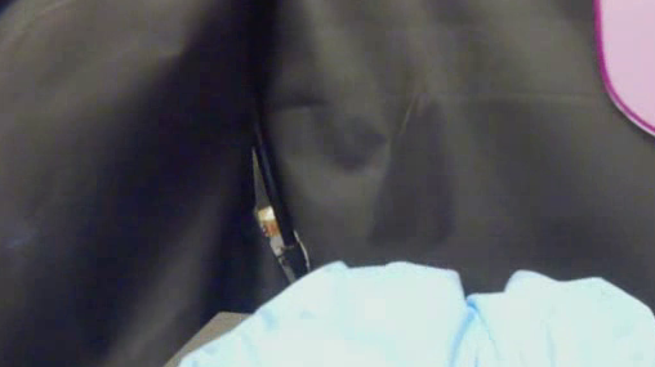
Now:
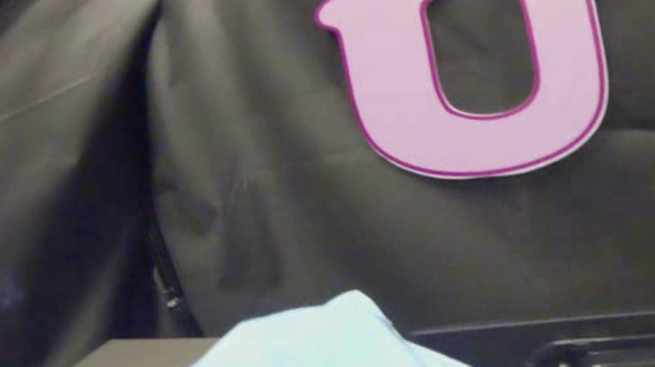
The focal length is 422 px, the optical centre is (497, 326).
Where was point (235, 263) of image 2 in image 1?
[396, 207]
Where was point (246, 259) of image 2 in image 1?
[411, 204]
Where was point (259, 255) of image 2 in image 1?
[430, 204]
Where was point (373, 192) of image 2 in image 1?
[605, 149]
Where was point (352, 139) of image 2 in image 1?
[584, 83]
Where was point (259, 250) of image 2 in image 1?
[431, 197]
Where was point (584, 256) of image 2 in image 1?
out of view
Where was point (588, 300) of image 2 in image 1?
out of view
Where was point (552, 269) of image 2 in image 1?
out of view
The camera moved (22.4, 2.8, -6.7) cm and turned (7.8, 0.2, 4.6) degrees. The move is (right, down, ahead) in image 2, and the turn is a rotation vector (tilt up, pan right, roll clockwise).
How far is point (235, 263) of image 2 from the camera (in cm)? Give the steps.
In image 1: (396, 207)
Lens distortion: too large to triangulate
Depth ≈ 44.8 cm
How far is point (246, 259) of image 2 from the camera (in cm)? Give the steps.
In image 1: (411, 204)
Lens distortion: too large to triangulate
Depth ≈ 45.4 cm
